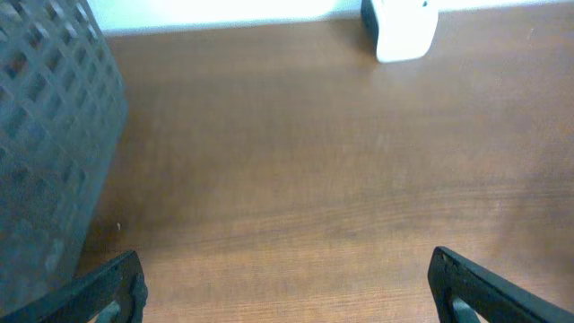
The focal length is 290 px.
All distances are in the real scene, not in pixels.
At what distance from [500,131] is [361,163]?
0.194 m

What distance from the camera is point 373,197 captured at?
33.0cm

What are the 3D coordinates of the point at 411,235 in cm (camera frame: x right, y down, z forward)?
(13.0, 7.7, 30.5)

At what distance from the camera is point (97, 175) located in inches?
12.59

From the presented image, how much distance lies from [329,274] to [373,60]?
0.339 metres

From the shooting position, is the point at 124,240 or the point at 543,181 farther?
the point at 543,181

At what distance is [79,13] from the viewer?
280 millimetres

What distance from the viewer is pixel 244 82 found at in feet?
1.445

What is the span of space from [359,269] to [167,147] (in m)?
0.273

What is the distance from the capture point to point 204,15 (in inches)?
20.73

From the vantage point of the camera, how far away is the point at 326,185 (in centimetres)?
34.0

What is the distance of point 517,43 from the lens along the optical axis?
48.0 centimetres

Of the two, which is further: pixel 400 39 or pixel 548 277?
pixel 400 39

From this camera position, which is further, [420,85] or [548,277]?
[420,85]

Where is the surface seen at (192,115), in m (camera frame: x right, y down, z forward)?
(-0.133, -0.065, 0.406)

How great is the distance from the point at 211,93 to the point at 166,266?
0.247 m

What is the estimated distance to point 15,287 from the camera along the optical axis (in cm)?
21.2

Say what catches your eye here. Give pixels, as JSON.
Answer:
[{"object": "dark mesh basket", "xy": [45, 153]}]
